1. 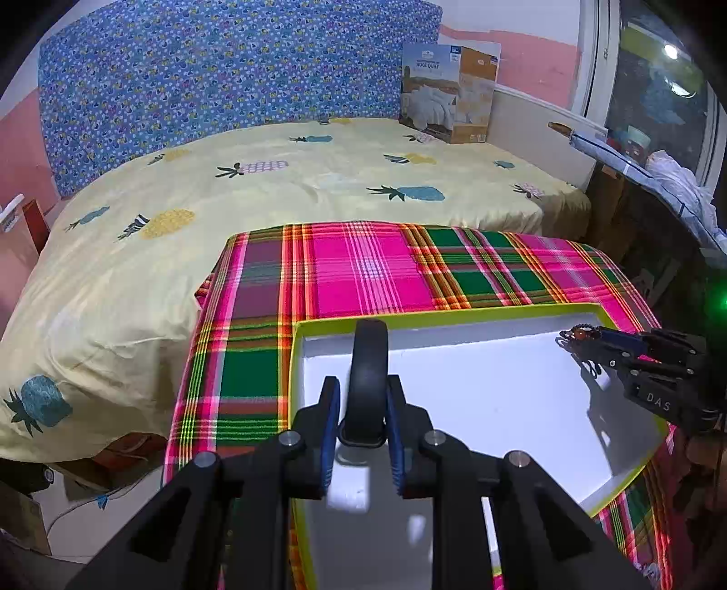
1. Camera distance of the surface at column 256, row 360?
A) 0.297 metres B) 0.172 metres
B
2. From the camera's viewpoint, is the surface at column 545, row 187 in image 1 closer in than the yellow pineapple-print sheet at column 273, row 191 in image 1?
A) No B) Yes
A
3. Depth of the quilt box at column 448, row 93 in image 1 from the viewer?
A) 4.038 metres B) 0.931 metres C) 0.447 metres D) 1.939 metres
B
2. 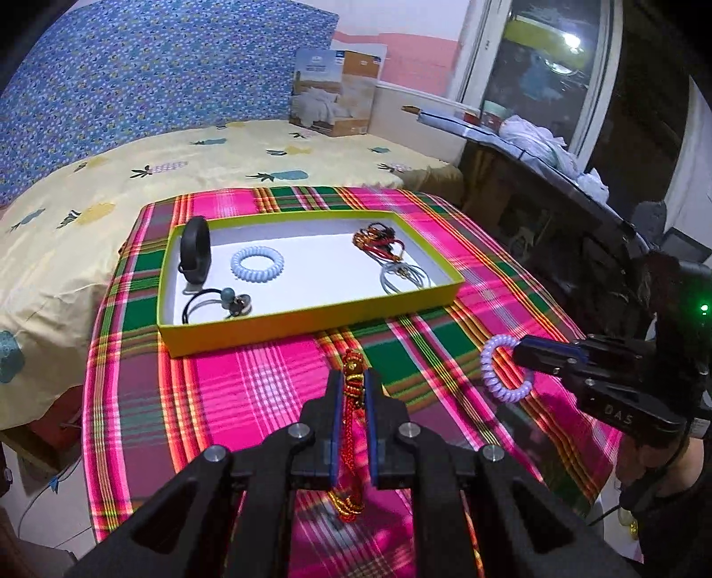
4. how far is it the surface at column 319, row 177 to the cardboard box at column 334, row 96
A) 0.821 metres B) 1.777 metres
A
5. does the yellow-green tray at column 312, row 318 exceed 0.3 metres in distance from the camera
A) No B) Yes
A
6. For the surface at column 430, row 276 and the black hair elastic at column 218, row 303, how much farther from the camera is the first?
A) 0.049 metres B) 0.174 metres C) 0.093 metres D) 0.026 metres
C
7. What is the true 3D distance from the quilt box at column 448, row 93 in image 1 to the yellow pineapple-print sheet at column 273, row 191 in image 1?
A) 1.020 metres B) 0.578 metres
A
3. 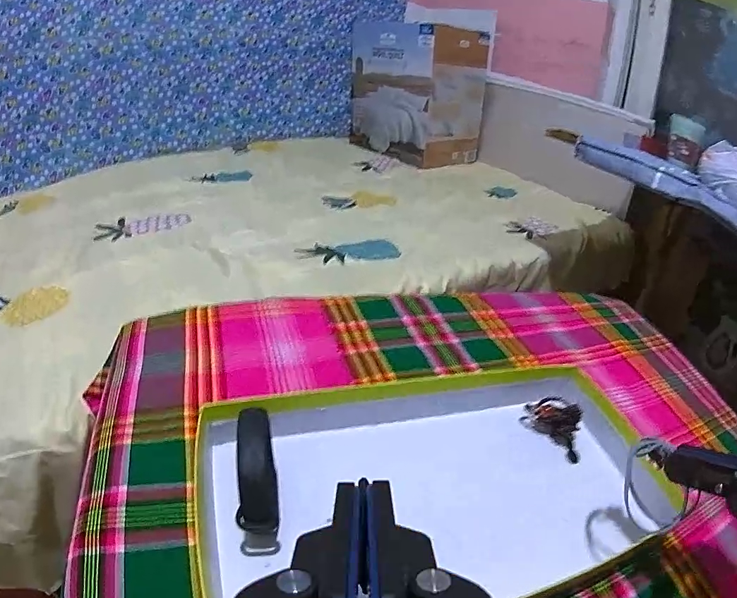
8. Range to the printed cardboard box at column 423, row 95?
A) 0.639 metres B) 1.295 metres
B
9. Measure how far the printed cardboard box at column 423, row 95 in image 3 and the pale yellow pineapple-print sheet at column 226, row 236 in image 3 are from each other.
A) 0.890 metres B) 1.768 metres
A
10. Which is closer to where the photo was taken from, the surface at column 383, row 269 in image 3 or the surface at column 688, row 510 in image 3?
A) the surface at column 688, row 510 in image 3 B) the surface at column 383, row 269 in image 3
A
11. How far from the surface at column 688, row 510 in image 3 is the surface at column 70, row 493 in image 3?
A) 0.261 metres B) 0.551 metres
B
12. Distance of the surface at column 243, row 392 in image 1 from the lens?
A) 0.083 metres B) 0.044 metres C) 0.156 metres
C
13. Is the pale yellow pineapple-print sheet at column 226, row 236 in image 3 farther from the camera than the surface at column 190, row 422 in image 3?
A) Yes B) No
A
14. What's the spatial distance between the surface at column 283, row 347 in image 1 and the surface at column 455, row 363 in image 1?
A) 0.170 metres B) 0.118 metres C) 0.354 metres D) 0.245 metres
B
